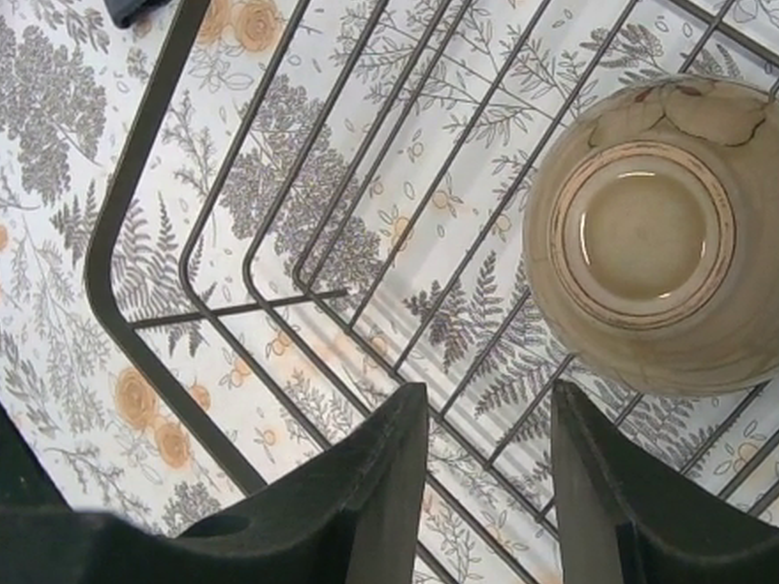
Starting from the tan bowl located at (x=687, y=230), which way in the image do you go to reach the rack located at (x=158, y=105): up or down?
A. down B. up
B.
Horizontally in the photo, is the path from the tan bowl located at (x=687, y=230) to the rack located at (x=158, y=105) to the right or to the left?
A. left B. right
A.
